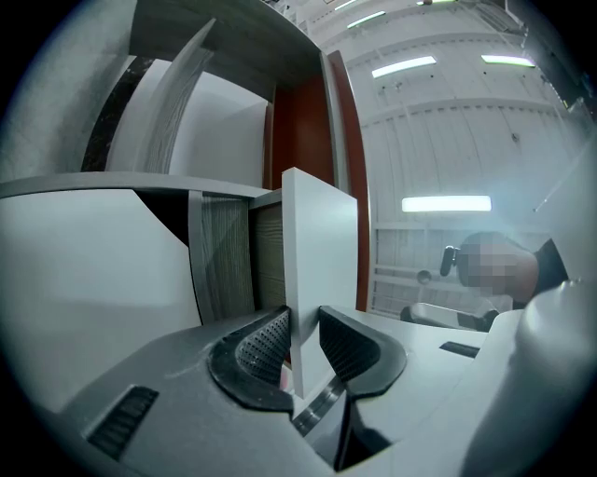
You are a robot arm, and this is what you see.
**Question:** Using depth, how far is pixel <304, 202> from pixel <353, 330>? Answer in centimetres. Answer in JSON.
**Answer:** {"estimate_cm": 8.5}

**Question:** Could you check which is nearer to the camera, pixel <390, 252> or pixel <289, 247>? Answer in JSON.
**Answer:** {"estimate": "pixel <289, 247>"}

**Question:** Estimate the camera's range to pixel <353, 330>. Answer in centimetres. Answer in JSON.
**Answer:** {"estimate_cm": 6.3}

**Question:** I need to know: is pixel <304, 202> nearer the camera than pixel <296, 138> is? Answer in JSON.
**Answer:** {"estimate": true}

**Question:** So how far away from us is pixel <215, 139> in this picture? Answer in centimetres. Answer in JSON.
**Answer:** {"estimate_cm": 42.5}

